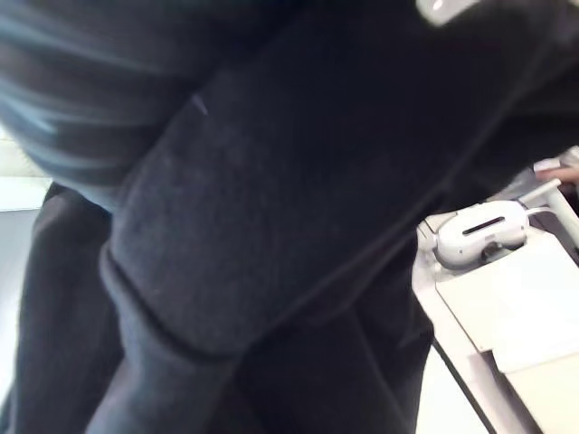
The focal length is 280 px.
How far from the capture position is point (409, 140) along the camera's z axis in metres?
0.062

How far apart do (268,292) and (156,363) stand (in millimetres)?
30

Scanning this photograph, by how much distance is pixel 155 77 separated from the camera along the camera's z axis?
6.0 centimetres

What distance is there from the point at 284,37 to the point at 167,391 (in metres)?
0.079

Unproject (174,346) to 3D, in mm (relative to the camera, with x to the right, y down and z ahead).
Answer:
(-23, 26, 65)

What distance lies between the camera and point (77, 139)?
0.210ft

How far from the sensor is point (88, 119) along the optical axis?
0.202ft

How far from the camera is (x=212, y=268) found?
0.064 meters

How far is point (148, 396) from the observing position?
0.219 feet

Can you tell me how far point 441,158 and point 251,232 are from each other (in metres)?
0.045

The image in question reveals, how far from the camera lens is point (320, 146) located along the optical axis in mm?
61

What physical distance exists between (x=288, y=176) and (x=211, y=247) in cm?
2.3

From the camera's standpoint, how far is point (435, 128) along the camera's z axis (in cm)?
6.1

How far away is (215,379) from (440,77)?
8.1 cm

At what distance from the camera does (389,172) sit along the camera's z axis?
2.50 inches

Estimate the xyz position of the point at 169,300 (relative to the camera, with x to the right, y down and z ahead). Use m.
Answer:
(-0.024, 0.016, 0.066)

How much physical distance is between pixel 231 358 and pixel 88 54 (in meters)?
0.070

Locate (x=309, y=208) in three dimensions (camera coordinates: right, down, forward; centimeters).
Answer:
(0.8, -0.5, 6.3)
